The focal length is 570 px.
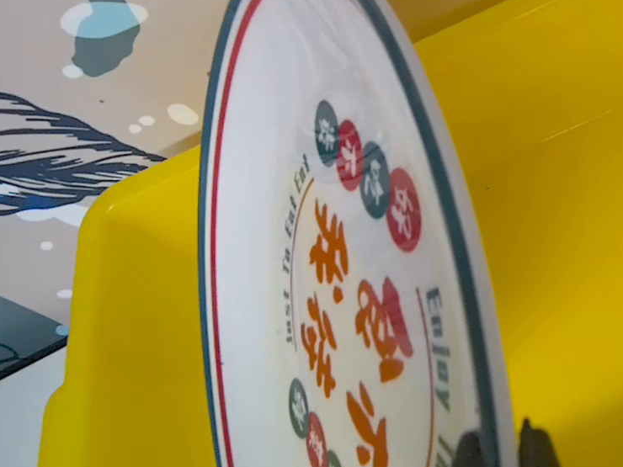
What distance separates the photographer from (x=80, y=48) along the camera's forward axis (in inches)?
10.96

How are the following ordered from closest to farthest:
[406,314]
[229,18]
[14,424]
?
[406,314]
[229,18]
[14,424]

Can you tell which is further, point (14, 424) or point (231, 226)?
point (14, 424)

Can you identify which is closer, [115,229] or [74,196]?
[115,229]

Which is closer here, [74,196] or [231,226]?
[231,226]

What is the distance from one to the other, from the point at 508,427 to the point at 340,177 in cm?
9.6

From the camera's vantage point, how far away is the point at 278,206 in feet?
0.66

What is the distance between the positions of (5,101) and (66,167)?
4.6cm

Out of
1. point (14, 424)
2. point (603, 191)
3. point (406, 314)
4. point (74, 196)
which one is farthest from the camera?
point (14, 424)

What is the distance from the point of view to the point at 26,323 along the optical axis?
0.43m

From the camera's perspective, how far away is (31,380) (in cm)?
42.5

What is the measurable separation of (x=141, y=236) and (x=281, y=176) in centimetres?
12.7

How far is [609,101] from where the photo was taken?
0.25 meters

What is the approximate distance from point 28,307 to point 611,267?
1.118 ft

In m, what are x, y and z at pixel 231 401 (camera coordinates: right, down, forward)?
(-0.024, 0.056, 0.243)

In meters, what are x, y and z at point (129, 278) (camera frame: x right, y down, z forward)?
(-0.073, 0.015, 0.297)

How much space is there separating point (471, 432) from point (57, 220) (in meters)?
0.32

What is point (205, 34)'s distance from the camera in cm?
27.8

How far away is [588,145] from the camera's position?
0.27 meters

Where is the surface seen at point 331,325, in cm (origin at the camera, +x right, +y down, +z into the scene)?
(0.8, 2.4, 17.7)

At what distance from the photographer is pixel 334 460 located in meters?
0.18

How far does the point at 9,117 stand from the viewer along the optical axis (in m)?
0.31

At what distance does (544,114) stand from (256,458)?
0.18 metres
